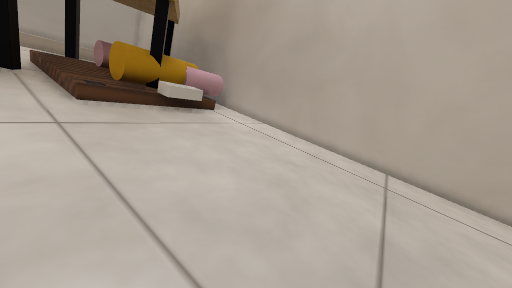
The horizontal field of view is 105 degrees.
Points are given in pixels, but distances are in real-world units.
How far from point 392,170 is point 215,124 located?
0.70 meters

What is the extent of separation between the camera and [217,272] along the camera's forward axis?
20.0cm

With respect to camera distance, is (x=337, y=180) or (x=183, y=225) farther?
(x=337, y=180)

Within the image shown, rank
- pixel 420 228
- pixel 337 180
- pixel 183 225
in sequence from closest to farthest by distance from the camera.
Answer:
pixel 183 225
pixel 420 228
pixel 337 180

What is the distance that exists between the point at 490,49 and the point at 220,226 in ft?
2.99

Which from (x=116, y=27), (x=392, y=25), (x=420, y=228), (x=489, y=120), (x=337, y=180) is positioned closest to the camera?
(x=420, y=228)

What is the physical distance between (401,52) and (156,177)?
2.884ft

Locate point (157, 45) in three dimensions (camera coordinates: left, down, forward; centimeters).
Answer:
(38.5, -38.5, 77.1)

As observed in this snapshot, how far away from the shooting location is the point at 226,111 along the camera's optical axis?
108.1cm

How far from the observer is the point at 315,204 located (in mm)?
388

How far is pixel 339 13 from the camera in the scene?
2.672 feet

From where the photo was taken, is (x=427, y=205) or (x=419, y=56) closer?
(x=427, y=205)

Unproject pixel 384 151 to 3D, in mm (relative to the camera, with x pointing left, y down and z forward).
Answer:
(-499, 29, 767)

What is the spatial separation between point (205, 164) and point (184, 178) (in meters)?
0.08

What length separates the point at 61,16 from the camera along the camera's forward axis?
131.4 centimetres

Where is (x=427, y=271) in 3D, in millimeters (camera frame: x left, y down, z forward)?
(-255, 190, 294)

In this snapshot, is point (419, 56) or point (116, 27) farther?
point (116, 27)

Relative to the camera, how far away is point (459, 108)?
2.105ft

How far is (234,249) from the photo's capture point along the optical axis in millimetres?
232

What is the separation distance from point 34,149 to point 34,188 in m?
0.11

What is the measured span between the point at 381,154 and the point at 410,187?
0.15 m

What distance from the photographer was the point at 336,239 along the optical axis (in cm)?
30.4

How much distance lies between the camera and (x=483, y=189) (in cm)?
62.7
